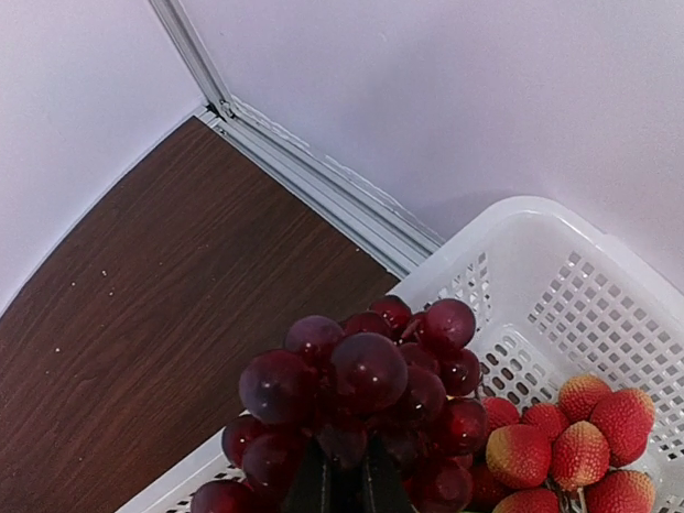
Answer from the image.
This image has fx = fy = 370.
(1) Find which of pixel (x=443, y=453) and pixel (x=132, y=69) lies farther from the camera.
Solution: pixel (x=132, y=69)
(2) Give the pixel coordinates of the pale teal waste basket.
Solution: no pale teal waste basket in view
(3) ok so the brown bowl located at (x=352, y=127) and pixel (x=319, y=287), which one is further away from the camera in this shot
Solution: no brown bowl visible
